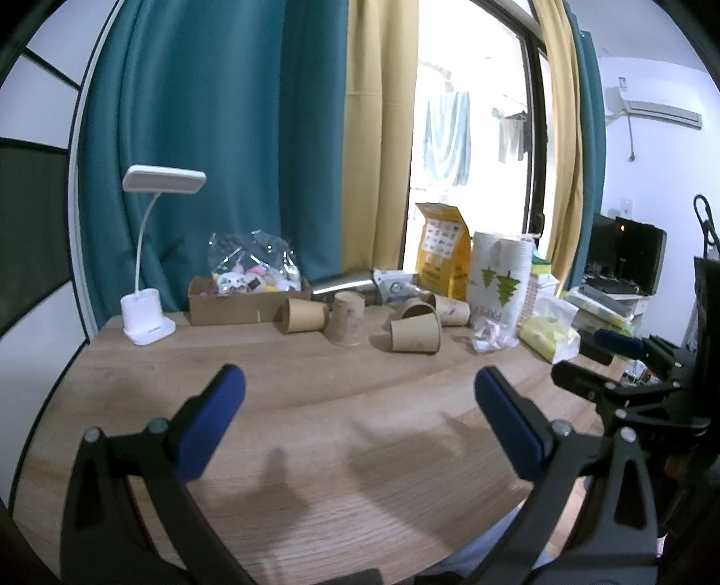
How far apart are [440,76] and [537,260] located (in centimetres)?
174.7

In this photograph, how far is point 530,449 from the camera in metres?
0.060

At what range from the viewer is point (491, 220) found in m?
1.835

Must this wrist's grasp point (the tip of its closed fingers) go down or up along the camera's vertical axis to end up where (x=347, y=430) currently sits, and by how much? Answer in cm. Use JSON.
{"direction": "down", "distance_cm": 13.0}

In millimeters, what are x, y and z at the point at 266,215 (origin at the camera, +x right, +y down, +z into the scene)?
(-219, -182, 615)

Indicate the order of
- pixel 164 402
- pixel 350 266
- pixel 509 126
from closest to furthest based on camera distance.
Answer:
pixel 164 402
pixel 350 266
pixel 509 126

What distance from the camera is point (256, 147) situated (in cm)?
53.6

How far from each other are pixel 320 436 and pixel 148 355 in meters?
0.336

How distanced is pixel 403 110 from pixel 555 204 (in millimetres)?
965

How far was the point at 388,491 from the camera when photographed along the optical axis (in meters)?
0.220

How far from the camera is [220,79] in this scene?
0.407m

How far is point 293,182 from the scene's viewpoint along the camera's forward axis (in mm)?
582

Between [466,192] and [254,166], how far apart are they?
1.533 meters

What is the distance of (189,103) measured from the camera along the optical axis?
1.312ft

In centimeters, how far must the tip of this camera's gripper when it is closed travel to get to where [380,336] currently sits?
42.0

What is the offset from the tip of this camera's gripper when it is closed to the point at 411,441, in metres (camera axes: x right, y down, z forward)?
(0.063, 0.141, 0.157)

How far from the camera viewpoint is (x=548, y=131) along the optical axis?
100.0 cm

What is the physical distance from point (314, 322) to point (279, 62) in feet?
2.031

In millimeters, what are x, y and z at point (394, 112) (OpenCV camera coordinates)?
(86, -421, 544)

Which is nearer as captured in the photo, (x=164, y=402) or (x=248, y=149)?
(x=164, y=402)

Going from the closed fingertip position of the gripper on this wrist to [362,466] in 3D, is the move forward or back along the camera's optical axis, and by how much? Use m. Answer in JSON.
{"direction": "forward", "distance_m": 0.119}

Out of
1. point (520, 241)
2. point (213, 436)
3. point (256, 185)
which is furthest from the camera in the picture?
point (256, 185)

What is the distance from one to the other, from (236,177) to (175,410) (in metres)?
0.477

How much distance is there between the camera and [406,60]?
489mm

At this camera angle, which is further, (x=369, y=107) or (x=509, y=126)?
(x=509, y=126)

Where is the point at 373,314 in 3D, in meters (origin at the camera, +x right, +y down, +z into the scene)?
(0.036, 0.052, 0.639)
